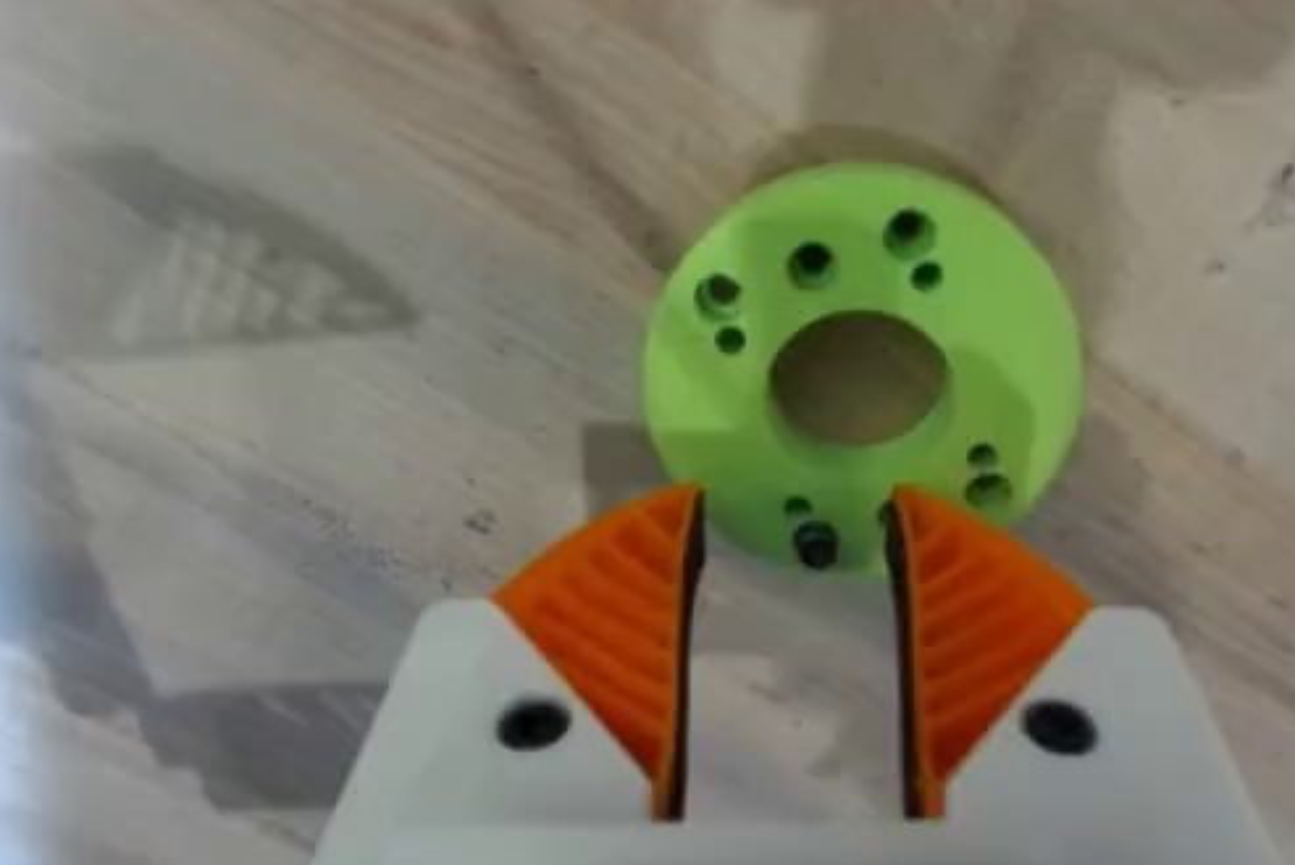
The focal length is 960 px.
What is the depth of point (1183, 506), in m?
0.212
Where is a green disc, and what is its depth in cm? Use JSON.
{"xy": [852, 240], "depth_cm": 16.9}
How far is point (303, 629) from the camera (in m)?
0.244
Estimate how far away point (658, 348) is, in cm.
20.1
